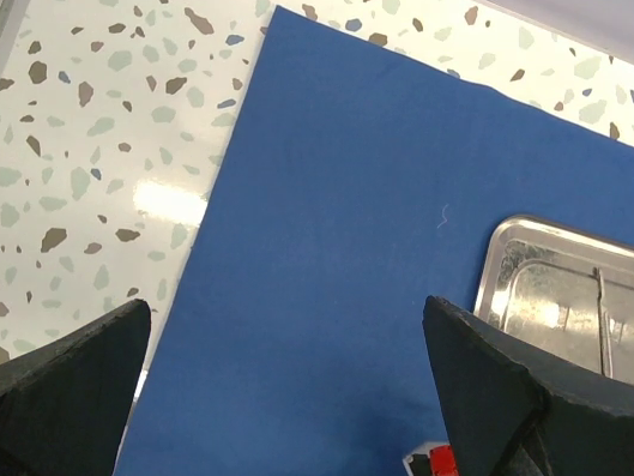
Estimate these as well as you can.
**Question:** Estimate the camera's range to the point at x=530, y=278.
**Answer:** Approx. 435 mm

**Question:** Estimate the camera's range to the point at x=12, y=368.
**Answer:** Approx. 92 mm

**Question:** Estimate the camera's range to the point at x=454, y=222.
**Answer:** Approx. 425 mm

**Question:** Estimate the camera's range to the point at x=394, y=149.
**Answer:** Approx. 418 mm

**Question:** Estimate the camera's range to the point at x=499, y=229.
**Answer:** Approx. 428 mm

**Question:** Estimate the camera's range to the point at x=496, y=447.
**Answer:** Approx. 96 mm

